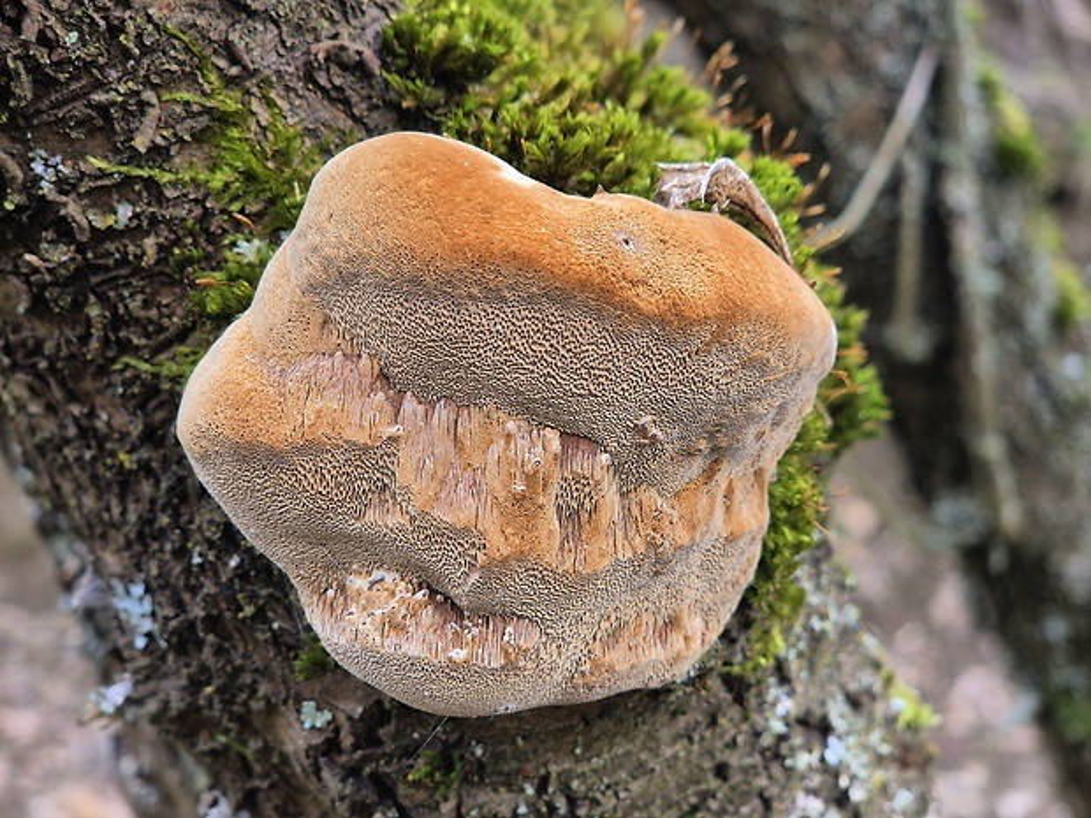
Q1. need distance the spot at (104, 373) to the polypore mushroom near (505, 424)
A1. 6.5 centimetres.

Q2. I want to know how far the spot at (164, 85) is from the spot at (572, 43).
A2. 7.5 centimetres.

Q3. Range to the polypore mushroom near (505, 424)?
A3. 15.7 centimetres.

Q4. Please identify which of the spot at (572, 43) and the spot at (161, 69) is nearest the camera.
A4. The spot at (161, 69).

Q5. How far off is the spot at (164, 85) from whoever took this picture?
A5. 17.2 centimetres.

